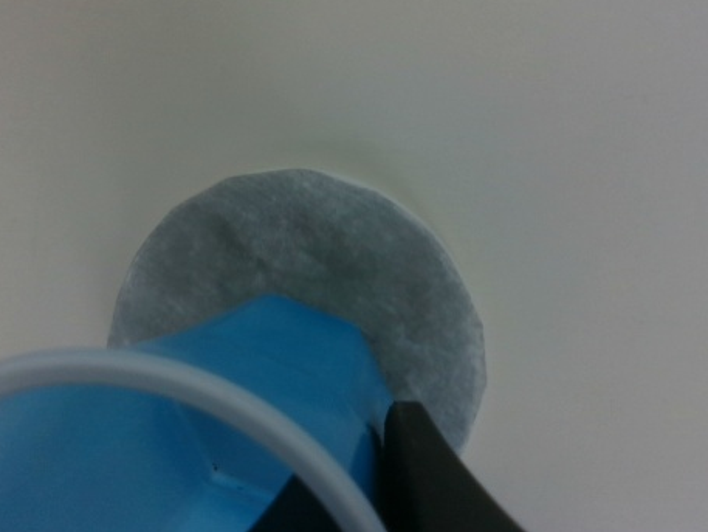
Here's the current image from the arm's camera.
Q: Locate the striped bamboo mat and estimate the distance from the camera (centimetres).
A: I don't see any striped bamboo mat in this image.
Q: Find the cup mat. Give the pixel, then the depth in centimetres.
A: (x=323, y=253), 15.3 cm
